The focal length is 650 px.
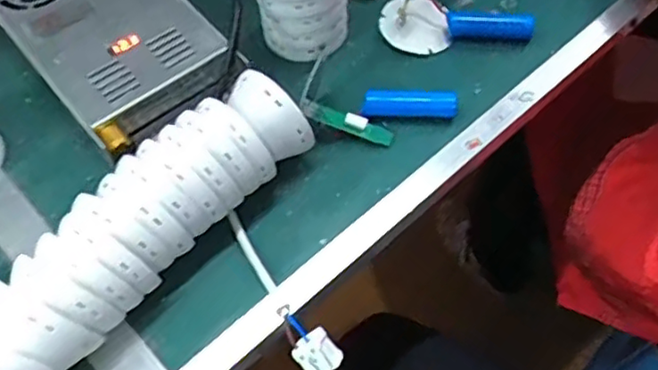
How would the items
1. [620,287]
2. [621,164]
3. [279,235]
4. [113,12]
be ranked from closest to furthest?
[279,235], [113,12], [620,287], [621,164]

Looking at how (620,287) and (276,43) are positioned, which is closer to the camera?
(276,43)

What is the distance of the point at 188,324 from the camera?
1.357 feet

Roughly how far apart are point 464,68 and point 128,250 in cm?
29.2

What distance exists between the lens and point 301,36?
50.4cm

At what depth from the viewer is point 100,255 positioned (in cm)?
37.4

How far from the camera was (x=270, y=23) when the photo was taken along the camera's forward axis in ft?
1.685

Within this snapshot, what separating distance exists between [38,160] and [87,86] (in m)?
0.074

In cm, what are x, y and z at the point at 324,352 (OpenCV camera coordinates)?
(-0.2, 10.2, 39.5)

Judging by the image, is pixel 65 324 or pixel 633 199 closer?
pixel 65 324

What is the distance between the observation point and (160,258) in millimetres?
399

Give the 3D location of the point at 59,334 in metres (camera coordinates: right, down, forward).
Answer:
(-0.143, 0.080, 0.360)

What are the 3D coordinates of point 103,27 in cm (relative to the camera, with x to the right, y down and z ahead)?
(-16.1, -11.3, 48.8)

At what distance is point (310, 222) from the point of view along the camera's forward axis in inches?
17.64

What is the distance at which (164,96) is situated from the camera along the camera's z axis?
18.31 inches

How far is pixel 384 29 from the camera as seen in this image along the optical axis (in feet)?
1.749

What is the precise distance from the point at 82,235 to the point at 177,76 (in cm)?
13.9

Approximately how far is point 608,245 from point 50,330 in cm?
47.8

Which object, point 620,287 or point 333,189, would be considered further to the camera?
point 620,287

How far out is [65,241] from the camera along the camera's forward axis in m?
0.377

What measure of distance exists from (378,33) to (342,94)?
0.073 metres

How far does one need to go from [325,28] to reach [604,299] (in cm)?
41.2

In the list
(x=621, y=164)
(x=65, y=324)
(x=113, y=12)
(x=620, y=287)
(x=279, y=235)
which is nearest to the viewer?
(x=65, y=324)
